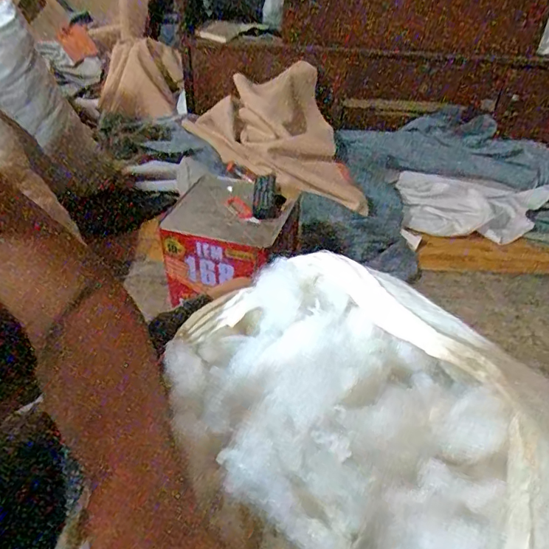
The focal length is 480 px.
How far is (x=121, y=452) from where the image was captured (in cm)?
34.3

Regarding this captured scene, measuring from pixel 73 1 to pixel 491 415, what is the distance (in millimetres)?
1802

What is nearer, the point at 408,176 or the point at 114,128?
the point at 408,176

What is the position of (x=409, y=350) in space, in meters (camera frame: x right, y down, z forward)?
(0.076, 0.043, 0.271)

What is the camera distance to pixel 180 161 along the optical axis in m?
1.287

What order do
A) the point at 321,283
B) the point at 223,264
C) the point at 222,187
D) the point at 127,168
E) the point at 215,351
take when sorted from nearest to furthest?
the point at 321,283 < the point at 215,351 < the point at 223,264 < the point at 222,187 < the point at 127,168

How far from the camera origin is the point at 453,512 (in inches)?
7.92

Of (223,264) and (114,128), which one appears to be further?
(114,128)

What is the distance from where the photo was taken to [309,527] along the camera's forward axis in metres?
0.213

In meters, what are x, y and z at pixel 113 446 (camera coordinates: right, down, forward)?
(-0.116, 0.124, 0.345)

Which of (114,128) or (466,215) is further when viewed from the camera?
(114,128)

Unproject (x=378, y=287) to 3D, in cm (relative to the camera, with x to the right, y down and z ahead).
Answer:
(6.5, 0.8, 30.0)

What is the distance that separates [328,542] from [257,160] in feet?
3.430

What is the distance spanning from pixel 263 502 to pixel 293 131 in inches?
40.87

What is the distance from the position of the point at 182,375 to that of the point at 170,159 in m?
1.068

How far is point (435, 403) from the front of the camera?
0.241 meters

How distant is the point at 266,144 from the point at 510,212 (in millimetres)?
635

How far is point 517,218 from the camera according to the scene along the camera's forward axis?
3.992ft

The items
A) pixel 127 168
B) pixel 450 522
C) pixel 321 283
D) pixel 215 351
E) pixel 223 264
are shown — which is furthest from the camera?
pixel 127 168

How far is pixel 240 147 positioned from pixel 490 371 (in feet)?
3.420

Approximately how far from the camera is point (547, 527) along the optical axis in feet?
0.642

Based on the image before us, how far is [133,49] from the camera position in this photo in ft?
4.863

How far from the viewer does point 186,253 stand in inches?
35.15
